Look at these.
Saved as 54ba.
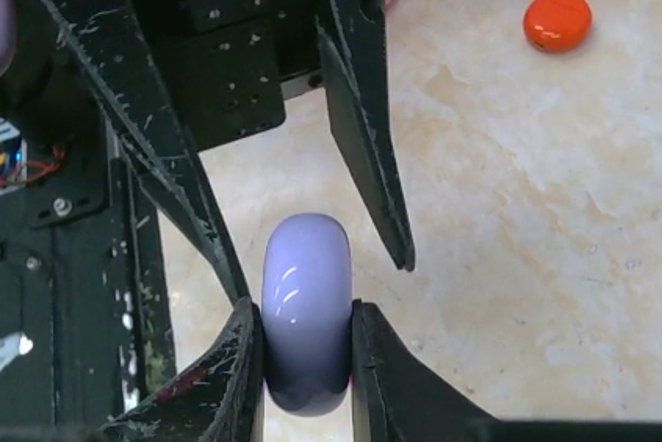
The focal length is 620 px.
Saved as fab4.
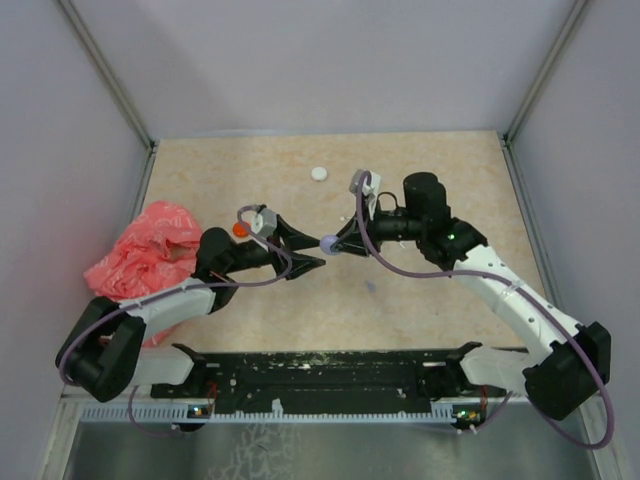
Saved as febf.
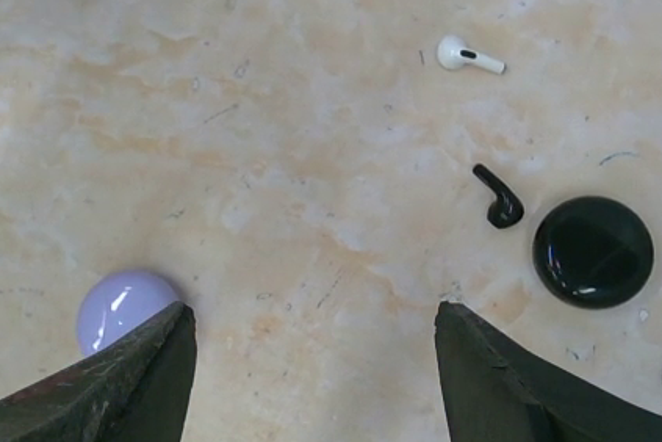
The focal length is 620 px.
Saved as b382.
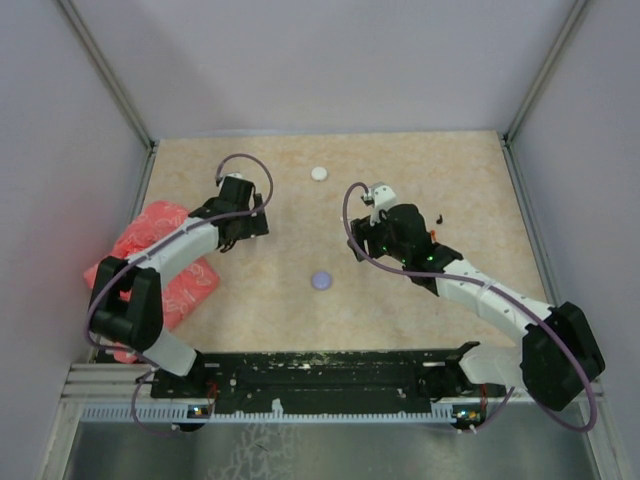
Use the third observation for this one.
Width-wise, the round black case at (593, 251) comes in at 0.05 m.
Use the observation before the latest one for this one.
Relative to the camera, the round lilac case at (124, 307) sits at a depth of 0.28 m.
